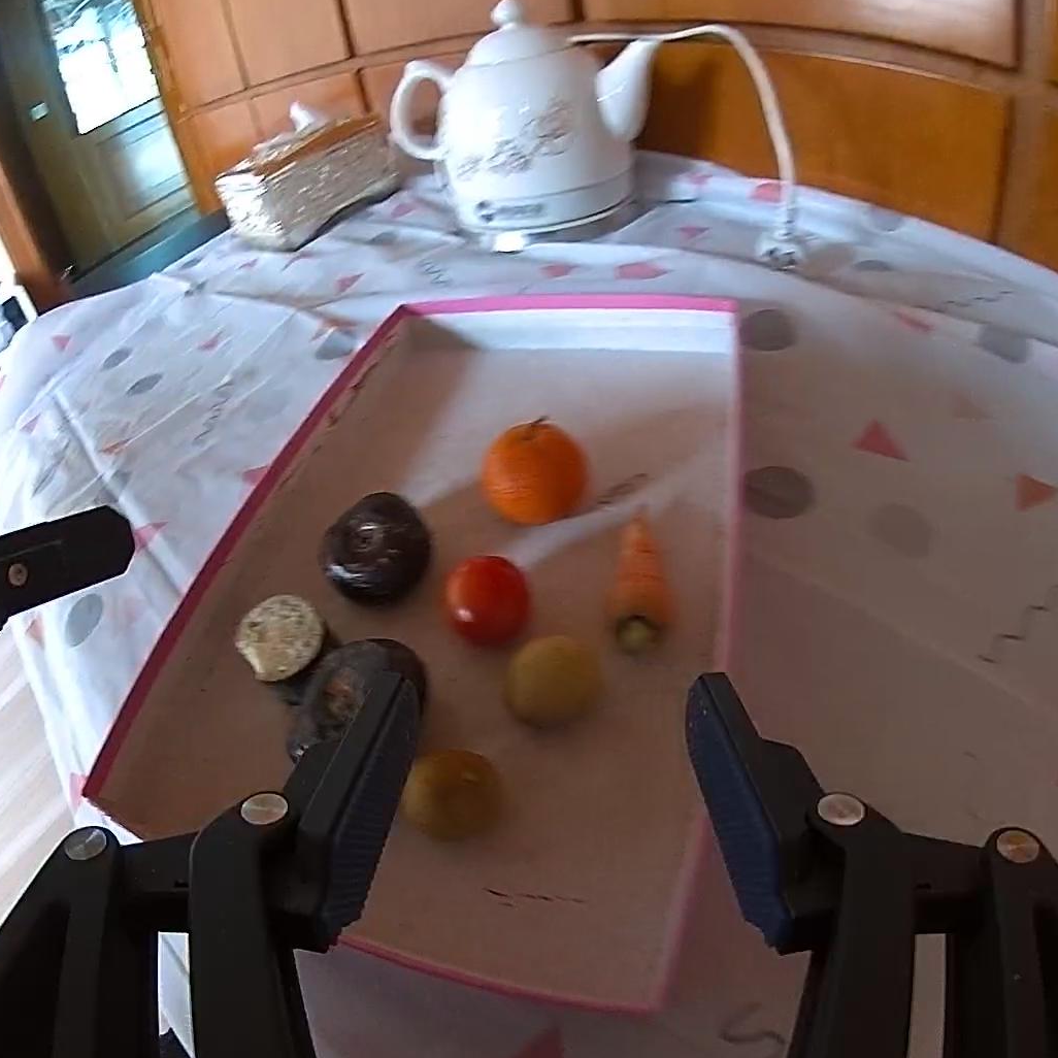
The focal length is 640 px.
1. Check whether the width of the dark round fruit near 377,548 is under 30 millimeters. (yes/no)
No
